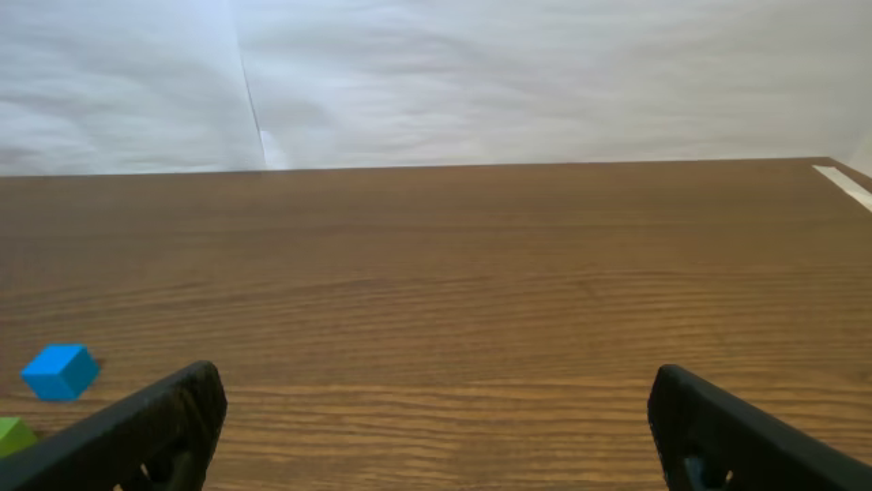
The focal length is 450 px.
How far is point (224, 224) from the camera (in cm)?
50.4
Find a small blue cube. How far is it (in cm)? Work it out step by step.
Position in the image: (59, 374)
Edges: (41, 352), (82, 392)
Apparent size = sqrt((82 - 41)^2 + (392 - 352)^2) = 57 px
Physical size ≈ 4.0 cm
Distance from the camera = focal length * physical size / apparent size = 450 * 4.0 / 57 = 31.6 cm
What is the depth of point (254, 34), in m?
0.534
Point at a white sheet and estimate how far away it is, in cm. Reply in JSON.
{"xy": [398, 82], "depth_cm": 56.8}
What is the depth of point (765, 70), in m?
0.567
